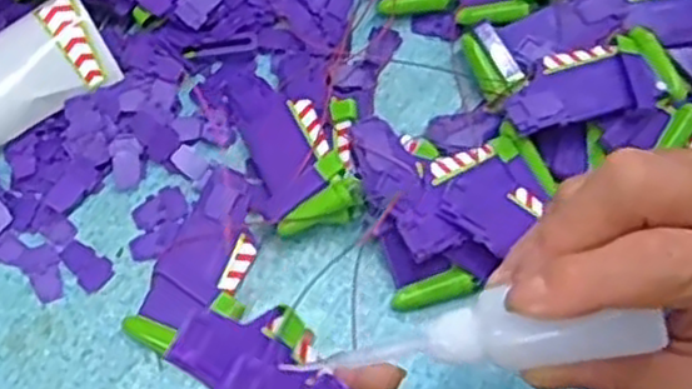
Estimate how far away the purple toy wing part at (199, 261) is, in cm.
41.4
